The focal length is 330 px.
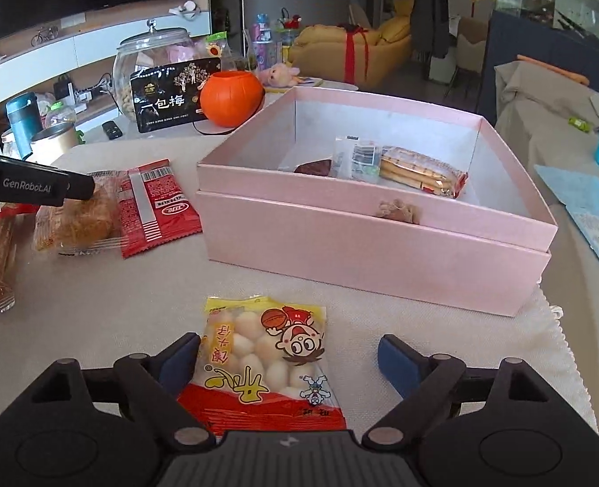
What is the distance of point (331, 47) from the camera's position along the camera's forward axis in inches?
63.29

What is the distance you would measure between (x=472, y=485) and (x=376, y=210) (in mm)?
132

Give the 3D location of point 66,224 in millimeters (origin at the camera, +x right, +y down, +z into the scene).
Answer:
(-162, -16, 188)

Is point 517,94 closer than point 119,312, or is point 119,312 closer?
point 119,312

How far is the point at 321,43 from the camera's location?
1.606 meters

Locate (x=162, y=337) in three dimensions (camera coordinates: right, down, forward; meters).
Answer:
(-0.073, 0.050, 0.160)

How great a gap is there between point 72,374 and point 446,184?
28.4 cm

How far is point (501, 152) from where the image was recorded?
22.6 cm

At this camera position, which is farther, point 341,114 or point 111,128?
point 111,128

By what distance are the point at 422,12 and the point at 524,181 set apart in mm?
1825

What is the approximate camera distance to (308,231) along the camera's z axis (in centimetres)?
17.1

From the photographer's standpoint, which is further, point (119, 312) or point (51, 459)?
point (119, 312)

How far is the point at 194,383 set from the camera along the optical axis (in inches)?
4.59

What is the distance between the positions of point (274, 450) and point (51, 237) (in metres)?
0.224

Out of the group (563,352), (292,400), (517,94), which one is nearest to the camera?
(292,400)

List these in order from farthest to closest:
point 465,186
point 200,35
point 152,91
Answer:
point 200,35, point 152,91, point 465,186

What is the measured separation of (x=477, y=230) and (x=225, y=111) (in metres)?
0.667

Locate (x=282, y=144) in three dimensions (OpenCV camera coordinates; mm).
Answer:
(-16, -94, 305)

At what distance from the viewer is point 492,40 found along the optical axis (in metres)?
1.323

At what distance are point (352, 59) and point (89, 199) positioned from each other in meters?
1.824

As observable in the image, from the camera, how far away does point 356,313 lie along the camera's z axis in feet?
0.579

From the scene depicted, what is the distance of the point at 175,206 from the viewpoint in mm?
241

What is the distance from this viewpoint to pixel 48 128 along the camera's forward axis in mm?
448
